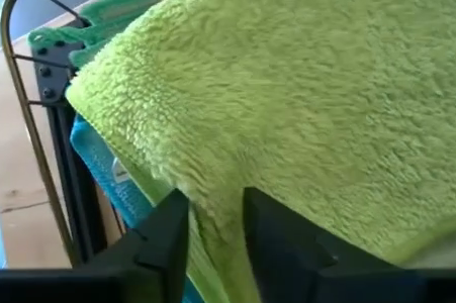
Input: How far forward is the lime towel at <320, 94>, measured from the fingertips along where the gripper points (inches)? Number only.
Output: 1.1
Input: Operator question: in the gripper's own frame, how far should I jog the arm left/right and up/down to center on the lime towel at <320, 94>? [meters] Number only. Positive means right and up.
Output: (+0.039, +0.031)
